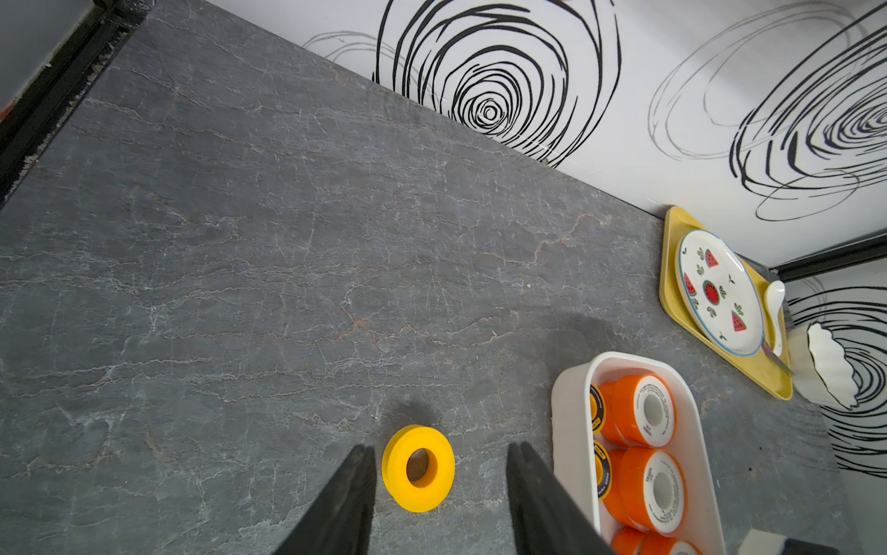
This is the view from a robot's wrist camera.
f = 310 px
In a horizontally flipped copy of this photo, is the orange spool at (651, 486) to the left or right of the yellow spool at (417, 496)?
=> left
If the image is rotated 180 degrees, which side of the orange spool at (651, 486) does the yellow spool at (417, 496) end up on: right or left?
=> right
